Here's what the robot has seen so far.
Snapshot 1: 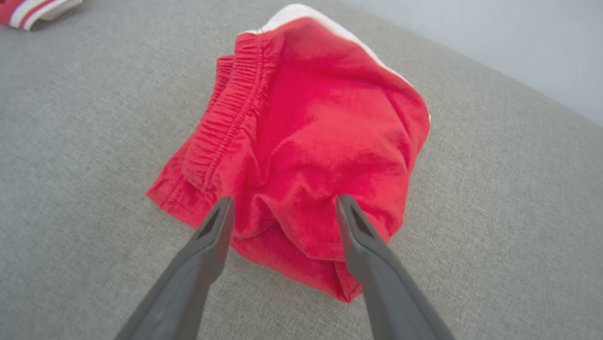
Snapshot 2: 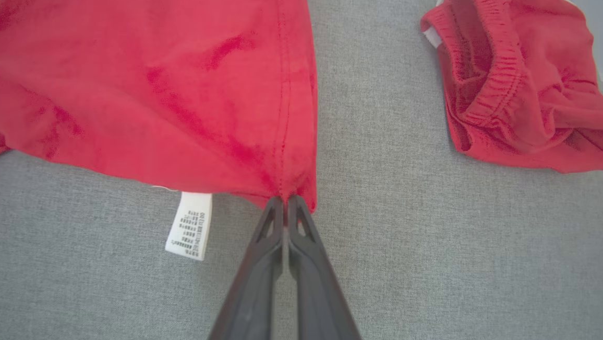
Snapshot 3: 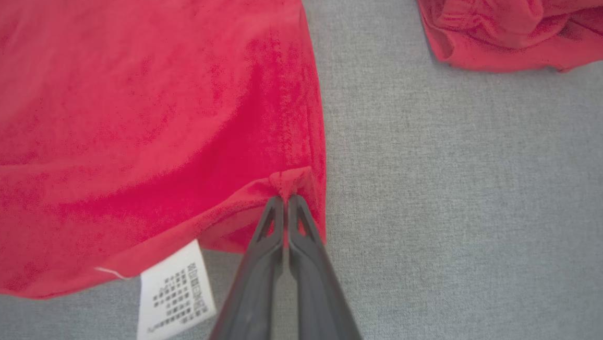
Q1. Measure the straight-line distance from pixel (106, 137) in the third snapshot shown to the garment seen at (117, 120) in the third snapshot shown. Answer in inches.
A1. about 0.5 inches

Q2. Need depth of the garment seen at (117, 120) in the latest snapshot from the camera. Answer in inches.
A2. about 6.5 inches

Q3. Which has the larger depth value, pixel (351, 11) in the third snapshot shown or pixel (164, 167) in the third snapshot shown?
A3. pixel (351, 11) in the third snapshot shown

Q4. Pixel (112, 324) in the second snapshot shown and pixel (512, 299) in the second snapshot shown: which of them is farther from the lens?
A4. pixel (512, 299) in the second snapshot shown

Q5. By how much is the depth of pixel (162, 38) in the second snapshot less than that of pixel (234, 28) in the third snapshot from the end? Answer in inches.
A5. 2.9 inches

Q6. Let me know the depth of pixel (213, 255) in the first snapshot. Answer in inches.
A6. about 3.2 inches

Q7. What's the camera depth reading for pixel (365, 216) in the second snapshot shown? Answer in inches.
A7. about 6.9 inches

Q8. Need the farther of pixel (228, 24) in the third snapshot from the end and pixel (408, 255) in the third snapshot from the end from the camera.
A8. pixel (228, 24) in the third snapshot from the end

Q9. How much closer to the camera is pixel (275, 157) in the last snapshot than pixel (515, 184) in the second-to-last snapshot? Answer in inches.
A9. 1.5 inches

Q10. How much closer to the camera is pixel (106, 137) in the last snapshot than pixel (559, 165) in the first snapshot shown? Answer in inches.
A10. 2.3 inches

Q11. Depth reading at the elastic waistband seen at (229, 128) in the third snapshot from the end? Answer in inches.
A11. about 6.2 inches

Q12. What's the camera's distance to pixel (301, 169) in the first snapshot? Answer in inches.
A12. about 5.7 inches

